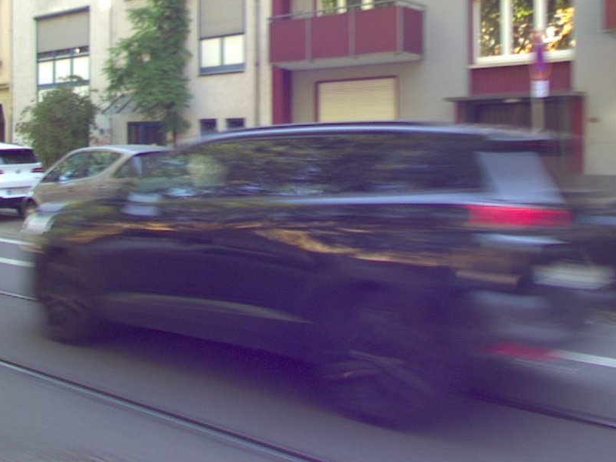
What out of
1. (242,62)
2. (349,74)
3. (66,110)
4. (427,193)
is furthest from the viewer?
(66,110)

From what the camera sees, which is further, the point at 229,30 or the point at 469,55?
the point at 229,30

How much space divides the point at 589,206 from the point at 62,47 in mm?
23174

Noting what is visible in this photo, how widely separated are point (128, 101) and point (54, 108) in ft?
6.91

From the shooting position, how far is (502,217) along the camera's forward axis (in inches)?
150

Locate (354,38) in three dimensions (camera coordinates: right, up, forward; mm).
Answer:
(1014, 4111, 16667)

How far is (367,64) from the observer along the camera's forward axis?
17.8 metres

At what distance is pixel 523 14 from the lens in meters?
18.1

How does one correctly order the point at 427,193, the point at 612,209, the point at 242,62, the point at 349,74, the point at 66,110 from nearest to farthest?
the point at 612,209 → the point at 427,193 → the point at 349,74 → the point at 242,62 → the point at 66,110

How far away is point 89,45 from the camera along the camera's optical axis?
23.2 meters

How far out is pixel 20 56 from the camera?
25.5m

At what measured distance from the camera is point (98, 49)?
2299 centimetres

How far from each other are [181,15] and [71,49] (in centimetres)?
546

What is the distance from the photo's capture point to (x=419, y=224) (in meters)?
4.10

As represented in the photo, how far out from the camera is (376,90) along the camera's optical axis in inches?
703

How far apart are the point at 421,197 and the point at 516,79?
13027mm

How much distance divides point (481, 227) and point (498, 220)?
3.5 inches

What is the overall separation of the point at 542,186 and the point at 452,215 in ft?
1.47

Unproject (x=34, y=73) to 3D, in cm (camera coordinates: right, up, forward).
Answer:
(-929, 514, 2509)

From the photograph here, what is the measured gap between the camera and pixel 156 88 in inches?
759

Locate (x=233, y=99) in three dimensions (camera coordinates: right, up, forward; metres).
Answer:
(-1.95, 3.31, 19.81)

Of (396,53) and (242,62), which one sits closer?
(396,53)

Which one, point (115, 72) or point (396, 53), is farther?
point (115, 72)
